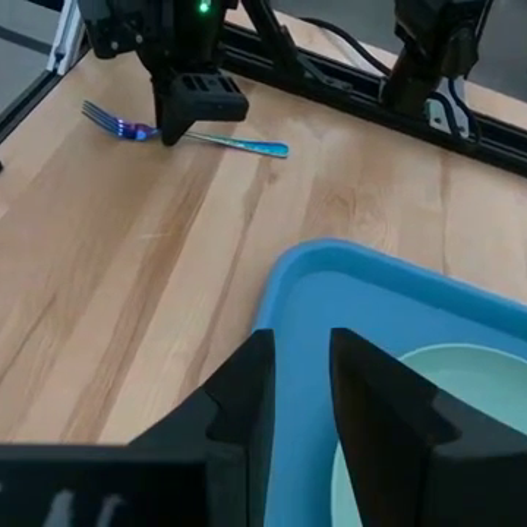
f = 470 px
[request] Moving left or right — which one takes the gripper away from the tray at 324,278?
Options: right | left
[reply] left
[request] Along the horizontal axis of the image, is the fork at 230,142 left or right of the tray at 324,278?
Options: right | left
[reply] left
